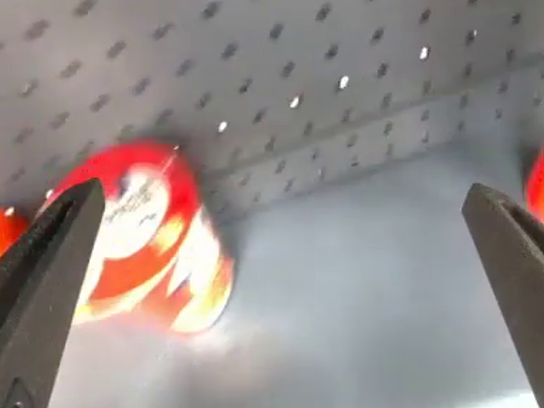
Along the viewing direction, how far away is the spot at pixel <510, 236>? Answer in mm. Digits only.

105

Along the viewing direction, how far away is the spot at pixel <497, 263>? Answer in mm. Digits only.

111

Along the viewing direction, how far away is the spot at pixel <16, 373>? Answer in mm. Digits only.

75

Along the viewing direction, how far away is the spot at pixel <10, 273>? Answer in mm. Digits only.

85

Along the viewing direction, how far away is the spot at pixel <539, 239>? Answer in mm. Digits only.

103

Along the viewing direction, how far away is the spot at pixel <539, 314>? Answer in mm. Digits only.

95

